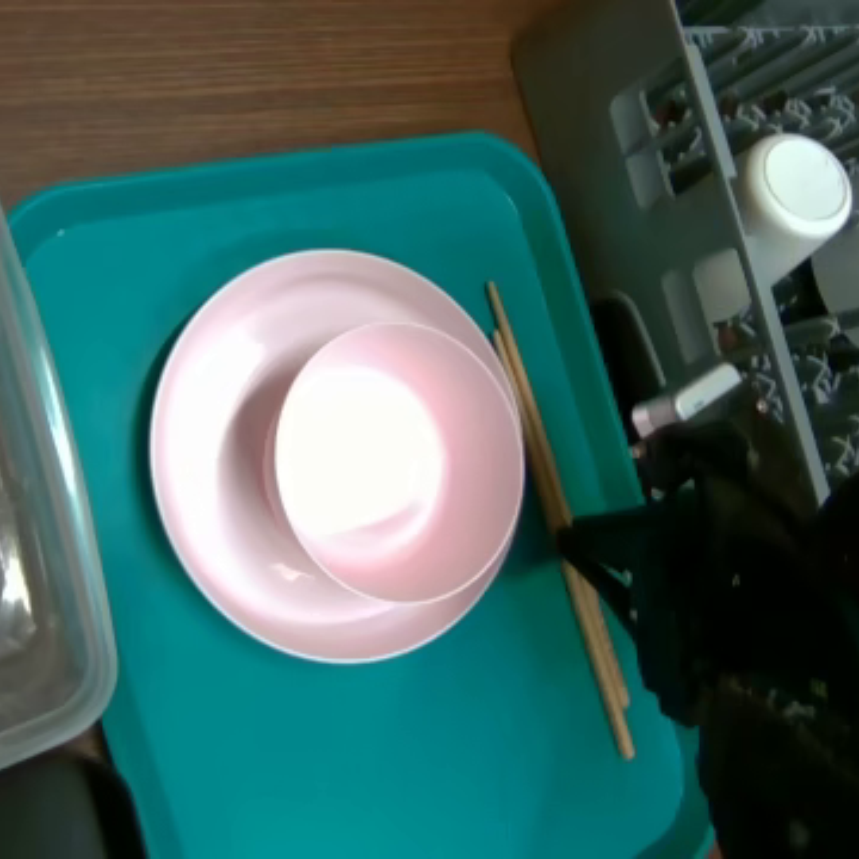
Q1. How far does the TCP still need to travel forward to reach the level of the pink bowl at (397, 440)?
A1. It's 264 millimeters.

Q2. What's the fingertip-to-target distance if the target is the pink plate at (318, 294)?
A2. roughly 284 millimeters

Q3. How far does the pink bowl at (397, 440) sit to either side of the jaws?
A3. Maybe 31 millimeters to the right.

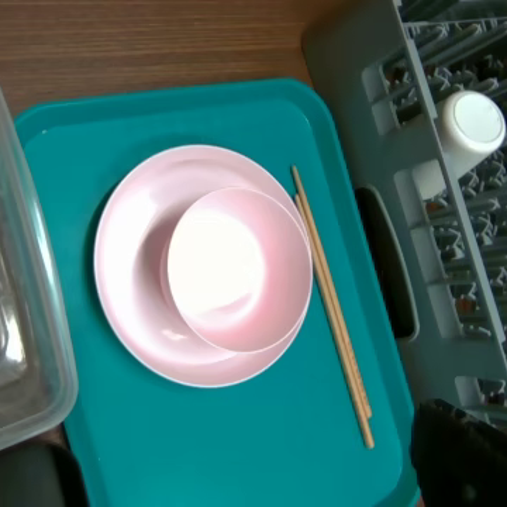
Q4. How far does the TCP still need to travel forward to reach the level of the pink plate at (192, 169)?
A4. It's 285 millimeters.

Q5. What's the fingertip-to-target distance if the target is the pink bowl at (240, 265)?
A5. roughly 286 millimeters

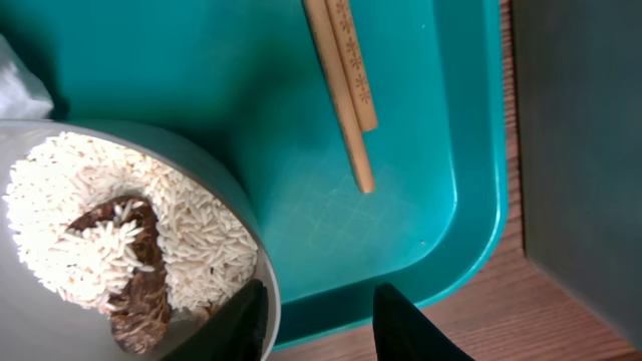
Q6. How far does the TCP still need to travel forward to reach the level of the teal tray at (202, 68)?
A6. It's 49 millimeters.

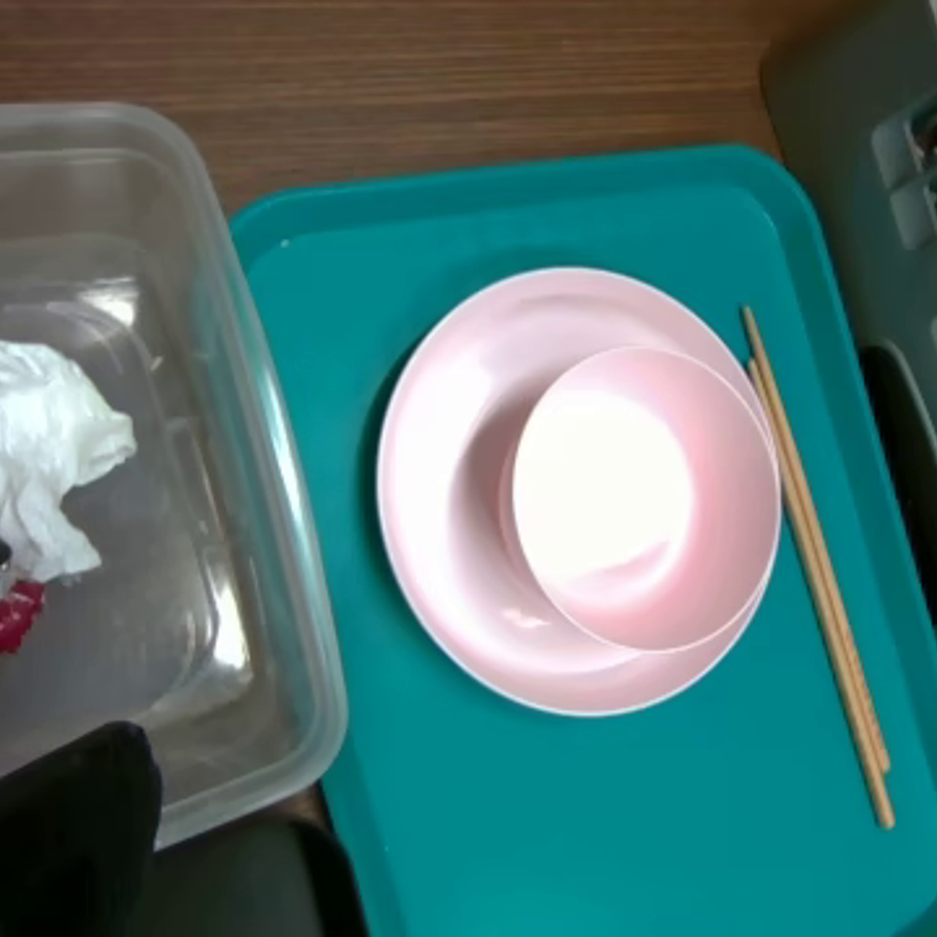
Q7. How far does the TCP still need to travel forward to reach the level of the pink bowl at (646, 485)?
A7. It's 266 millimeters.

